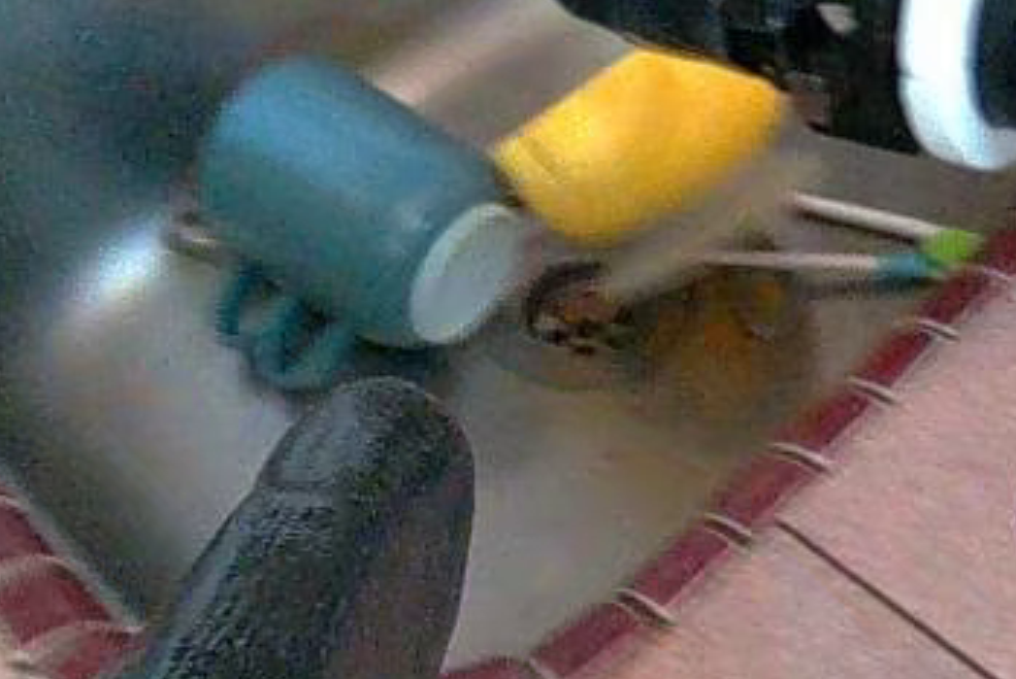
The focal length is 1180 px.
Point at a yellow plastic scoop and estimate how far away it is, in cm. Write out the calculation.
Pixel: (653, 129)
Opposite edges: (598, 72), (688, 202)
Apparent size = sqrt((688 - 598)^2 + (202 - 72)^2) = 158 px
Physical size: about 5.2 cm
Depth = focal length * physical size / apparent size = 1180 * 5.2 / 158 = 38.8 cm
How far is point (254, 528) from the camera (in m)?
0.075
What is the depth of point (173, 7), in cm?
39.8
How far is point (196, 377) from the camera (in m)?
0.406
